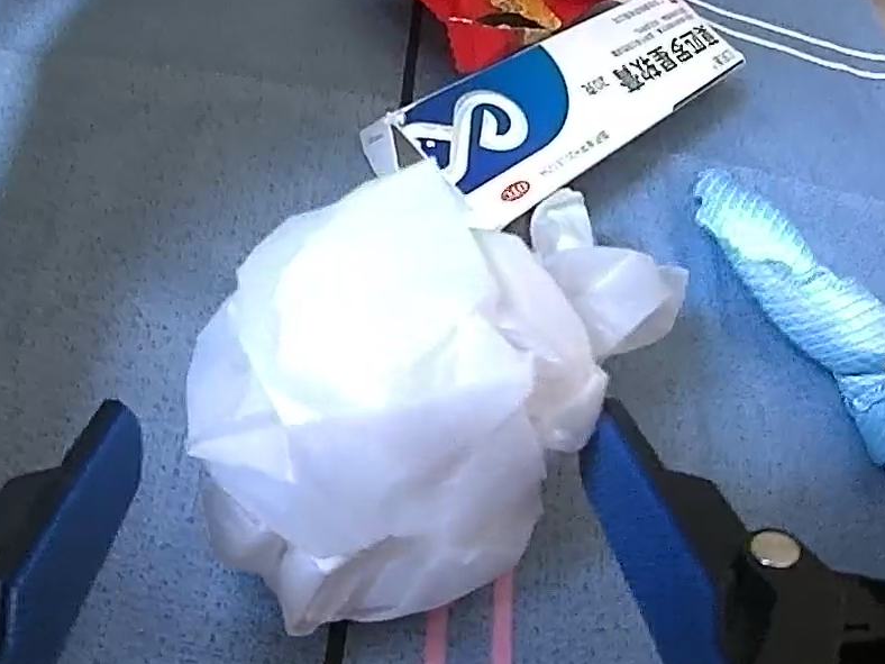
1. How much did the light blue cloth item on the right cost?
The photo can't tell us that.
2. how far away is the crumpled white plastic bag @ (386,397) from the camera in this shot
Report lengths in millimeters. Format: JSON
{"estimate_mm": 91}
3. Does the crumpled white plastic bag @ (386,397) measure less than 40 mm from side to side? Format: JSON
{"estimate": false}
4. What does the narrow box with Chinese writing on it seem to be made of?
Thin cardboard
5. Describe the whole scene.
A crumpled white bundle sits on a grey-blue fabric surface between two blue and black gripper fingers. Behind it are a white and blue box with Chinese text and a shiny red wrapper, and a twisted light blue cloth lies to the right. A thin white cord and some pink stripes are also visible.
